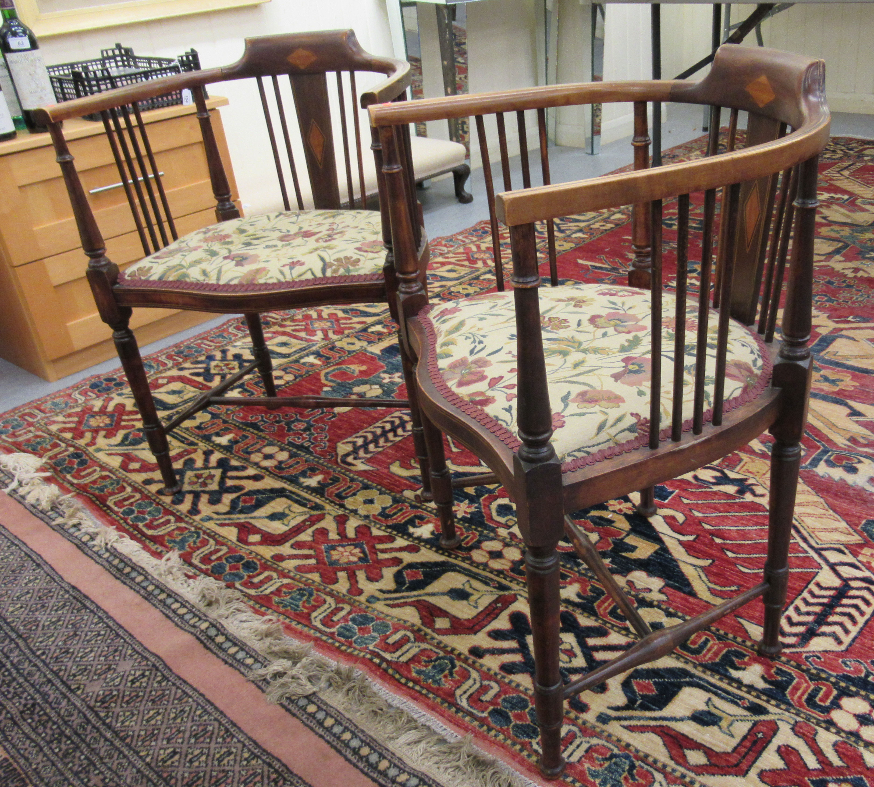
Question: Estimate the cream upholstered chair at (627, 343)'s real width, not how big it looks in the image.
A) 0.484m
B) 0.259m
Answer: A

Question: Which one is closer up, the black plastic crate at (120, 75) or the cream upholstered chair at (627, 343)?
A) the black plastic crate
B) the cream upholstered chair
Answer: B

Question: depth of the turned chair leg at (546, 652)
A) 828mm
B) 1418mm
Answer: B

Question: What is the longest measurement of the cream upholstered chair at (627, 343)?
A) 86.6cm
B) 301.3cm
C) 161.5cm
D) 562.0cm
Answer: A

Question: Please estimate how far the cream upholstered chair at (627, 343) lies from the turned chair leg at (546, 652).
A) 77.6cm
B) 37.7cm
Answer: B

